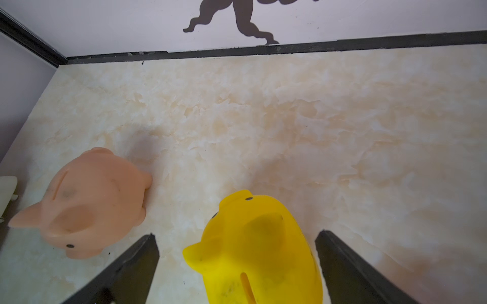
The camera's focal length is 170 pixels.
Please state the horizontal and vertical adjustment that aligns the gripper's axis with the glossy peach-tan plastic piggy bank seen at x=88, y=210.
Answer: 16.5 centimeters to the left / 5.6 centimeters down
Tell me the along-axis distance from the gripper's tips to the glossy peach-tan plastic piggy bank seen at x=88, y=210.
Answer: 7.5 centimeters
